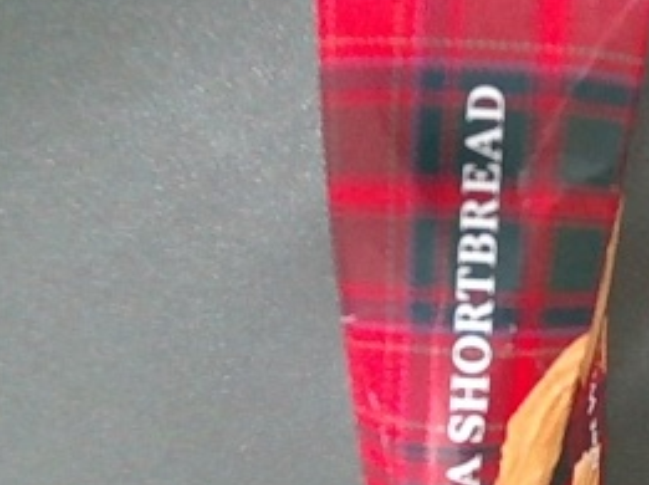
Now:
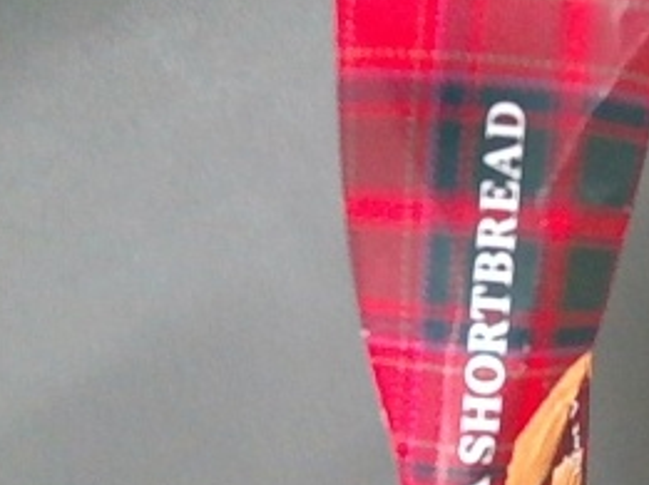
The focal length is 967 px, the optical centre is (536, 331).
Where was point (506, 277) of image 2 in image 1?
moved
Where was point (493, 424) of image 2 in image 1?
moved
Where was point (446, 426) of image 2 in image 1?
moved
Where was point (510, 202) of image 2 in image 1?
moved
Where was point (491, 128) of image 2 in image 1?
moved
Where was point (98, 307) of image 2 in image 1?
out of view
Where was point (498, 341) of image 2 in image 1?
moved
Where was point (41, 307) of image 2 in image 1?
out of view
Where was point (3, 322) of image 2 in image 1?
out of view
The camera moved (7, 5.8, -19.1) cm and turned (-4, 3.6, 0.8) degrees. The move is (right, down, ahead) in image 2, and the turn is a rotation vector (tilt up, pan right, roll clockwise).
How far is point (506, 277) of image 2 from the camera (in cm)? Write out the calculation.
In image 1: it moved, so can't triangulate
Estimated depth ~ 11.1 cm
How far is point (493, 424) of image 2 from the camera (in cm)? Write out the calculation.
In image 1: it moved, so can't triangulate
Estimated depth ~ 11.3 cm
